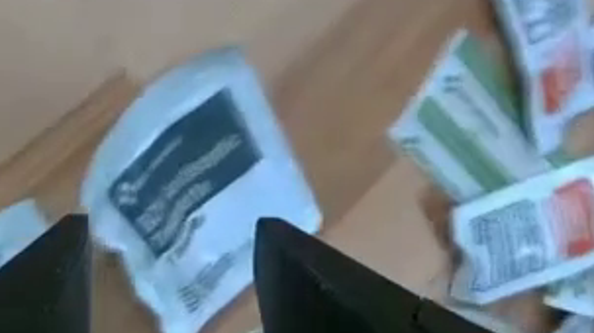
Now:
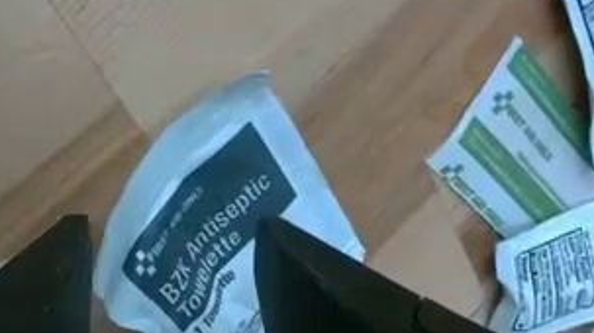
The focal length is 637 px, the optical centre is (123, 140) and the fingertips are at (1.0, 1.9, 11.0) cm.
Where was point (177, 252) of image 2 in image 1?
[156, 190]
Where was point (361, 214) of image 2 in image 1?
[326, 178]
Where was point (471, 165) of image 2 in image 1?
[427, 138]
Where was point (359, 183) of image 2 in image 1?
[325, 149]
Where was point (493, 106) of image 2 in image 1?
[444, 87]
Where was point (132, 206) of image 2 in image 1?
[119, 143]
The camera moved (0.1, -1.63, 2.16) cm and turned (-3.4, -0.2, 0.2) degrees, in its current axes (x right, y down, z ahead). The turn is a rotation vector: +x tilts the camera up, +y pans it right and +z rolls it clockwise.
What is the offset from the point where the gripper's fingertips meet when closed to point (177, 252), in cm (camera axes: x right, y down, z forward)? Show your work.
Same point in image 1: (156, 190)
Lens distortion: small
Corrected for the turn = (156, 190) rotated by (3.4, 0.2, -0.2) degrees = (158, 152)
Parallax in y = 152 − 252 = -100 px
Pixels from centre = 152 − 140 = 12 px
Depth = (focal length × move down − pixels from centre × move ahead) / parallax = (637 × (-1.63) − 12 × 2.16) / (-100) = (-1038.31 − 25.92) / (-100) = -1064.23 / (-100) = 10.6 cm
Right of the camera = (x − centre x) × depth / focal length = (177 − 123) × 10.6 / 637 = 0.9 cm
Down from the camera = (y − centre y) × depth / focal length = (252 − 140) × 10.6 / 637 = 1.9 cm
From the fingertips = (right, down, depth) − fingertips = (0.9, 1.9, 10.6) − (1.0, 1.9, 11.0) = (-0.1, 0.0, -0.4) cm
Between the fingers? yes
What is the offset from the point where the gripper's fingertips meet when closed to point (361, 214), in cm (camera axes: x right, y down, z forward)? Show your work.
Same point in image 1: (326, 178)
Lens distortion: small
Corrected for the turn = (326, 178) rotated by (3.4, 0.2, -0.2) degrees = (328, 139)
Parallax in y = 139 − 214 = -75 px
Pixels from centre = 139 − 140 = -1 px
Depth = (focal length × move down − pixels from centre × move ahead) / parallax = (637 × (-1.63) − (-1) × 2.16) / (-75) = (-1038.31 − (-2.16)) / (-75) = -1036.15 / (-75) = 13.8 cm
Right of the camera = (x − centre x) × depth / focal length = (361 − 123) × 13.8 / 637 = 5.2 cm
Down from the camera = (y − centre y) × depth / focal length = (214 − 140) × 13.8 / 637 = 1.6 cm
From the fingertips = (right, down, depth) − fingertips = (5.2, 1.6, 13.8) − (1.0, 1.9, 11.0) = (4.2, -0.3, 2.8) cm
Between the fingers? no
